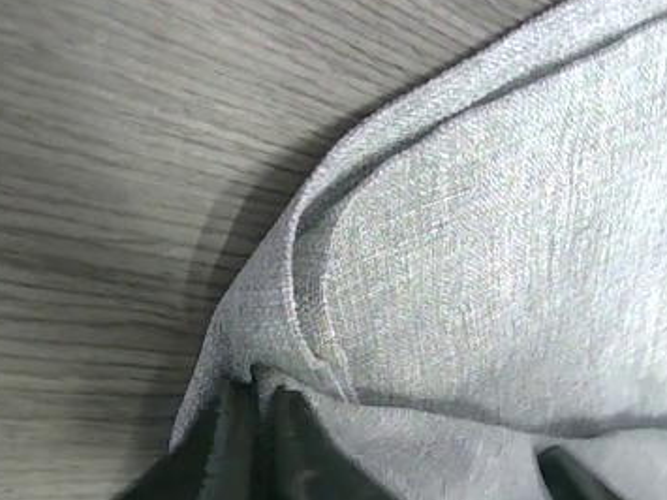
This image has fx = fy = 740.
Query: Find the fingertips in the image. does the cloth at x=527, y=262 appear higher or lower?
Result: higher
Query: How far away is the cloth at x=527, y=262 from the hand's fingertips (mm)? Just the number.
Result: 74
